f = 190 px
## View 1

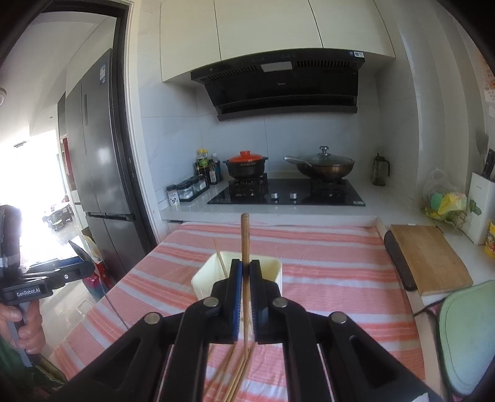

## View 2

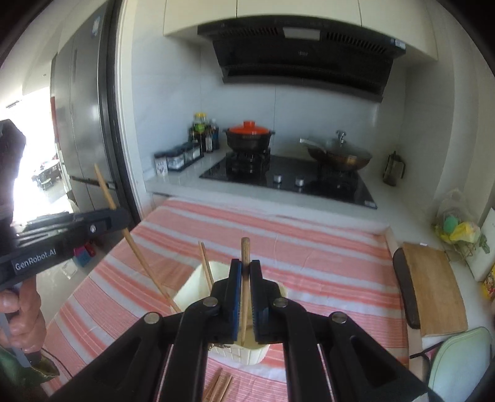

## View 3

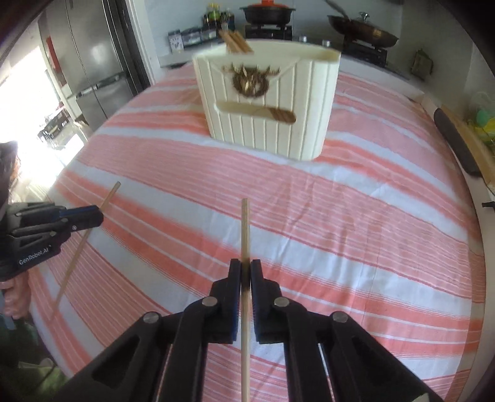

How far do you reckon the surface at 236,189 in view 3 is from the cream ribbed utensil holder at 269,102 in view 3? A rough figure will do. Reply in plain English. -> The actual distance between the surface at 236,189 in view 3 and the cream ribbed utensil holder at 269,102 in view 3 is close to 10 centimetres.
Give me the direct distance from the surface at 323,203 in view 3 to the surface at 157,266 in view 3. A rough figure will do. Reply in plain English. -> A string stretched from the surface at 323,203 in view 3 to the surface at 157,266 in view 3 would measure 18 centimetres.
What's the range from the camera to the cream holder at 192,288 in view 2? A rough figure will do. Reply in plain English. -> Relative to the camera, the cream holder at 192,288 in view 2 sits at a depth of 30 centimetres.
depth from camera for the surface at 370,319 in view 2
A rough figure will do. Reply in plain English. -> From the look of it, the surface at 370,319 in view 2 is 32 centimetres from the camera.
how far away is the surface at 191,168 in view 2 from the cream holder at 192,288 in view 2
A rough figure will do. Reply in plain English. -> As the crow flies, the cream holder at 192,288 in view 2 to the surface at 191,168 in view 2 is 71 centimetres.
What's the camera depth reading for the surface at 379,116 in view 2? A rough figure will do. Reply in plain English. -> The z-distance from the camera to the surface at 379,116 in view 2 is 77 centimetres.
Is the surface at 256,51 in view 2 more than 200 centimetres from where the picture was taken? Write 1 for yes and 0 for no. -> 0
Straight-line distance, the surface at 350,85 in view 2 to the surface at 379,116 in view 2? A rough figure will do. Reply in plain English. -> The real-world distance between the surface at 350,85 in view 2 and the surface at 379,116 in view 2 is approximately 26 centimetres.
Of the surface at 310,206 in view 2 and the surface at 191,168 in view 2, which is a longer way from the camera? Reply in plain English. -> Checking the surface at 310,206 in view 2 against the surface at 191,168 in view 2, the farther from the camera turns out to be the surface at 191,168 in view 2.
